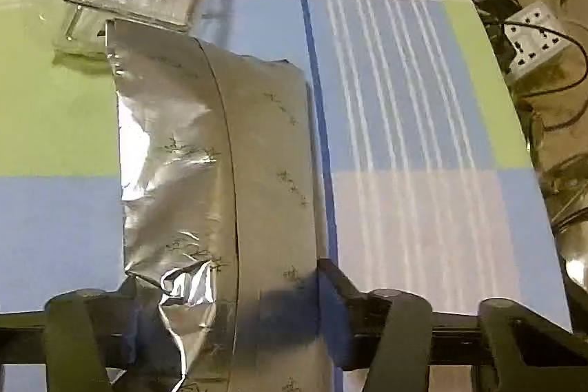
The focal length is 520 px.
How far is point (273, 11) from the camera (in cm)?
23.7
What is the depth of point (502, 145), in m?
0.199
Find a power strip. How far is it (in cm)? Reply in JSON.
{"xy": [534, 45], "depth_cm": 56.3}
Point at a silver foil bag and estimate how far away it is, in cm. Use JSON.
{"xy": [220, 251], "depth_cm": 12.0}
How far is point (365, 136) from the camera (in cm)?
20.1
